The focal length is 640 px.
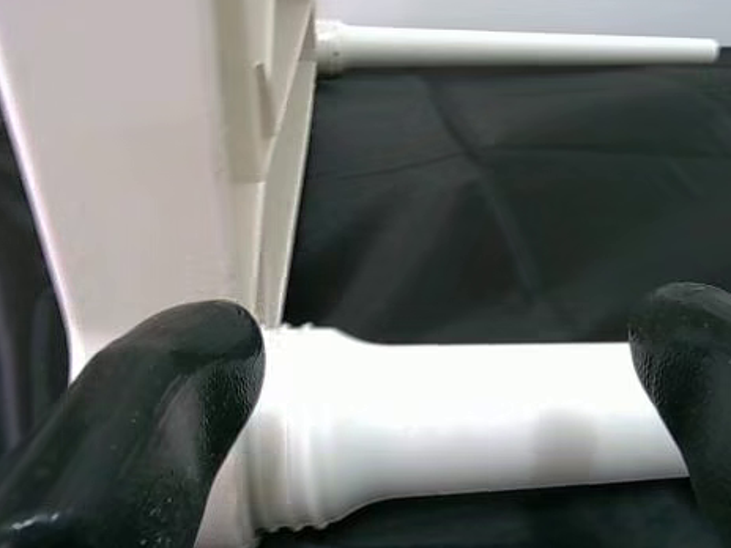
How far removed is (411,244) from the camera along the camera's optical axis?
0.273m

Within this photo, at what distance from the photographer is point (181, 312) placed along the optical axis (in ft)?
0.291

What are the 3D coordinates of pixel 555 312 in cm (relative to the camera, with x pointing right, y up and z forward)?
(6.6, -1.4, 22.0)

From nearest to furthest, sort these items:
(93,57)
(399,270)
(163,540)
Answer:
(163,540), (93,57), (399,270)

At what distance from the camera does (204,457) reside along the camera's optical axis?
7.7 cm

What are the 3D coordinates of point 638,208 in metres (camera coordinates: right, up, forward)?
(0.133, 0.031, 0.304)

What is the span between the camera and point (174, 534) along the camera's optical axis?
6.9cm

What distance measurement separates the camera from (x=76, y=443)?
0.203 feet

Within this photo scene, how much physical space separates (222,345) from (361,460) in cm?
7.0

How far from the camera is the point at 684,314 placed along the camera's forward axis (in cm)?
8.7

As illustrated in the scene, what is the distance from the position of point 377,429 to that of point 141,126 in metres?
0.080

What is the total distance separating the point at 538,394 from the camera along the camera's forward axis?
0.150 meters

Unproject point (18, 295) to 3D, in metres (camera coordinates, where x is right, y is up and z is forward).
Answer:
(-0.138, -0.009, 0.257)

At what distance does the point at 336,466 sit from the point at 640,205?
233 mm

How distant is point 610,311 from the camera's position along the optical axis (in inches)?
8.68

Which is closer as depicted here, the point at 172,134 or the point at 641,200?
the point at 172,134

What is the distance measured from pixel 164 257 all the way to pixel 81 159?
0.024m

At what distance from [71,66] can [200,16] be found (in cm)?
2.4

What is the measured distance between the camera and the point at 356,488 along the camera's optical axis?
0.471 feet

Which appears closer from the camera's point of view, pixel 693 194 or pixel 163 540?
pixel 163 540

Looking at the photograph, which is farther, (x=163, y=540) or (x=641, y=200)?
(x=641, y=200)

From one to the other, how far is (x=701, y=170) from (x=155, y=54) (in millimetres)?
329

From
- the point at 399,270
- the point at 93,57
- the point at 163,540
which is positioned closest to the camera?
the point at 163,540
